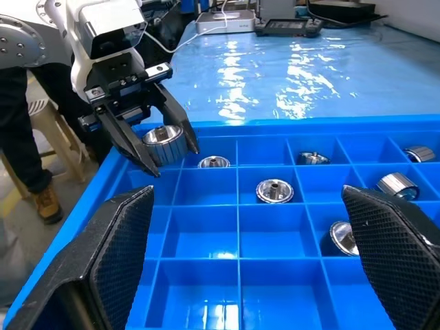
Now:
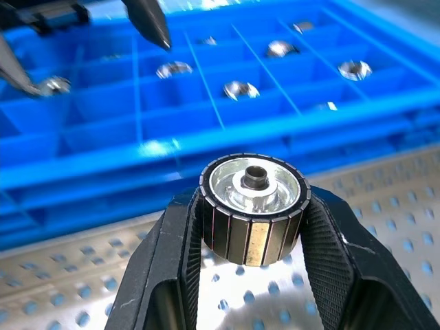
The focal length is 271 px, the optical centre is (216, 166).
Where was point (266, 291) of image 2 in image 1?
out of view
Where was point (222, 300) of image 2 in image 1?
out of view
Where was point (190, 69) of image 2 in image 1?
[291, 191]
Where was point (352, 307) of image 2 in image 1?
on the gripper
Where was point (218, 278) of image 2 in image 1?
out of view
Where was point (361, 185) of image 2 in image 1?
out of view
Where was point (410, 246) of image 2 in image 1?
out of view
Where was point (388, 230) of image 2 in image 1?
out of view
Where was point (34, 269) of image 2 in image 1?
out of view
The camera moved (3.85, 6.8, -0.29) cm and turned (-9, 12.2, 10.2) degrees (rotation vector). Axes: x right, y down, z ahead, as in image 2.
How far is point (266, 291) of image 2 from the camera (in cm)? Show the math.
Match in image 1: out of view, so can't triangulate
Depth ≈ 14.8 cm
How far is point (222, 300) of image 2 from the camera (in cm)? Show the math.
Match in image 1: out of view, so can't triangulate
Depth ≈ 14.5 cm
